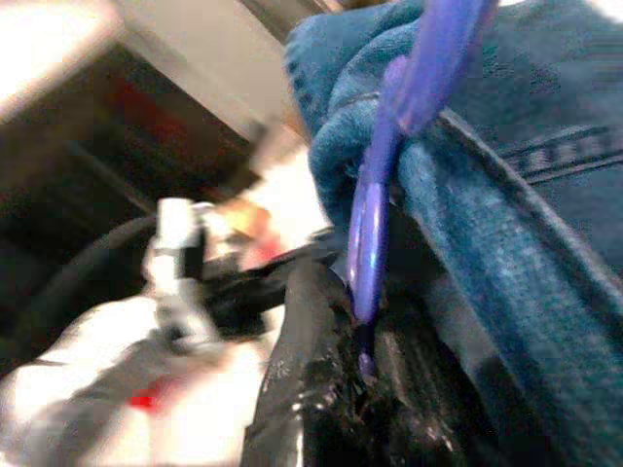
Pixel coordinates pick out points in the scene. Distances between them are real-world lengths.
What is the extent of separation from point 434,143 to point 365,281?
0.028 metres

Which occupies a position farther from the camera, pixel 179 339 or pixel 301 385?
pixel 179 339

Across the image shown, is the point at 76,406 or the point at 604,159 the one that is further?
the point at 76,406

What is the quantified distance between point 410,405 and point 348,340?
0.013 meters

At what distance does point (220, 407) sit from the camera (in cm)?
39.3

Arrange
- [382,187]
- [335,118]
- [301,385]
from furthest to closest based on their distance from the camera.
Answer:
[335,118] > [382,187] > [301,385]

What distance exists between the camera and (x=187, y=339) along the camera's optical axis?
0.276 metres

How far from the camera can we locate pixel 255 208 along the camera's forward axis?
0.647m

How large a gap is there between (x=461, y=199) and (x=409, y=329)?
0.079 ft

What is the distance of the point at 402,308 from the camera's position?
0.073 metres

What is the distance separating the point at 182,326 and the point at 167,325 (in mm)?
16

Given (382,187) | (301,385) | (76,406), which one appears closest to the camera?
(301,385)

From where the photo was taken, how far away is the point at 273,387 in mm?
58

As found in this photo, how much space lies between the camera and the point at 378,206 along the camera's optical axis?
7.6 centimetres

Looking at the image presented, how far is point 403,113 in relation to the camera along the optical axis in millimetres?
62

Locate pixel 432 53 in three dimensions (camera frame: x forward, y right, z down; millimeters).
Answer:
(62, 19, -28)

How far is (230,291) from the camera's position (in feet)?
0.916

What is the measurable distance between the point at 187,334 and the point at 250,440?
23.6 centimetres

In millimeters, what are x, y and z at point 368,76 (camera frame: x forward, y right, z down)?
(111, 16, -44)

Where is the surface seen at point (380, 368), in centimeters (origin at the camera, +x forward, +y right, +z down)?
(6.4, 1.1, 2.2)

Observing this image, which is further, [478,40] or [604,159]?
[604,159]

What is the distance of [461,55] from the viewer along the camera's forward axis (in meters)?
0.061

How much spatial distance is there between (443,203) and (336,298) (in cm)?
2.5
